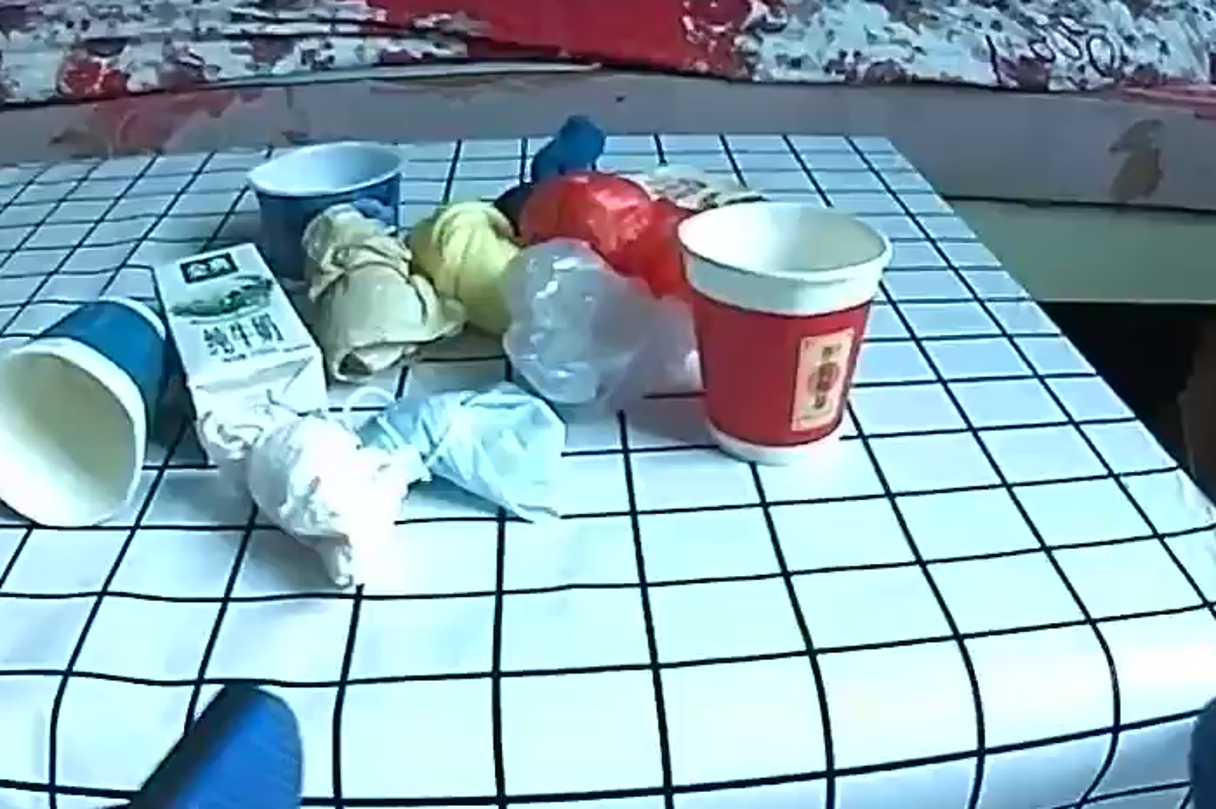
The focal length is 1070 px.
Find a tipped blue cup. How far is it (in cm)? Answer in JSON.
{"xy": [65, 414], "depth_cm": 32.1}
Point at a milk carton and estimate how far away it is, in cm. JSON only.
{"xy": [238, 328], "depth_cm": 37.8}
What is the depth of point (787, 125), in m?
0.793
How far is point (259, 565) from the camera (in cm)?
32.1
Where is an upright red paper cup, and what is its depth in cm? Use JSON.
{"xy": [784, 328], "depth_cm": 35.2}
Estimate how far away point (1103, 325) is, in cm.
111.9
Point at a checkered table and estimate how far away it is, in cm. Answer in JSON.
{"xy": [591, 686], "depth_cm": 28.4}
